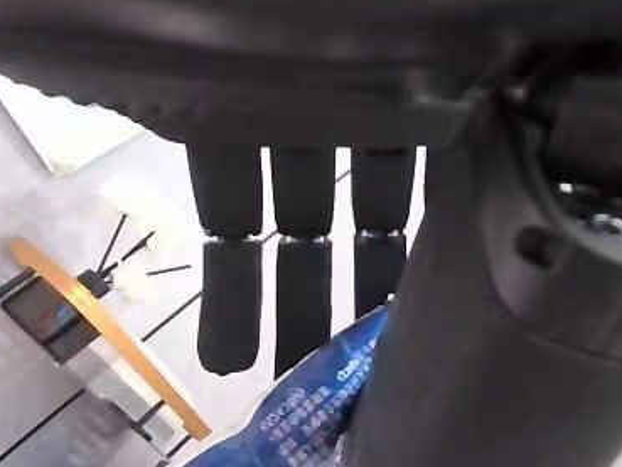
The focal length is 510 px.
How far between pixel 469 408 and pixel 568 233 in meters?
0.03

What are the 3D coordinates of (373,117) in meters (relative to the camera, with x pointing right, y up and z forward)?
(0.007, 0.012, 0.054)

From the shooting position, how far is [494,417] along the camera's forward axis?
2.23 inches

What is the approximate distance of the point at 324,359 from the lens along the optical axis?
0.12 meters

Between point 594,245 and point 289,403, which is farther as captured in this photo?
point 289,403

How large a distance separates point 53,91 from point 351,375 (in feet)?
0.27

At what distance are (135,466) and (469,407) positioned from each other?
26.89 inches

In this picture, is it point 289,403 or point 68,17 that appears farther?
point 289,403

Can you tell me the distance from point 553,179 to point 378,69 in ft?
0.07

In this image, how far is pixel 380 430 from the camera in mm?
76

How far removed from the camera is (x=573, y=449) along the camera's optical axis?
54mm

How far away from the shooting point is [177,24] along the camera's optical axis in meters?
0.05

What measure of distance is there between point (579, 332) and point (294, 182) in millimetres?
106

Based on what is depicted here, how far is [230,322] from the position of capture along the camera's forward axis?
0.509 feet

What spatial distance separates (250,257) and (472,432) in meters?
0.10

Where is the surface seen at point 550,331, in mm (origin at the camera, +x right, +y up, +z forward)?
(25, -10, 49)

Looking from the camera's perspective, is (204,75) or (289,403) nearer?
(204,75)

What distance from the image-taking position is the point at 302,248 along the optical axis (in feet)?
0.52

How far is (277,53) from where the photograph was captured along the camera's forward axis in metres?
0.05

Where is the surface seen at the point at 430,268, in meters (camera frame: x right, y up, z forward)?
(0.015, -0.004, 0.061)

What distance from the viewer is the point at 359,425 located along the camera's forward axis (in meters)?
0.09
